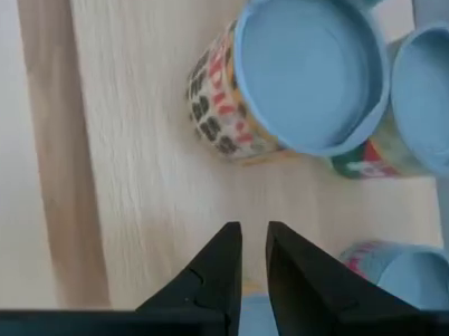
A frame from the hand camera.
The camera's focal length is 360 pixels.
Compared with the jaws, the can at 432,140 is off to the right.
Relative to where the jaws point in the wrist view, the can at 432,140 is 1.7 cm up.
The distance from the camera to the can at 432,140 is 15.0 cm.
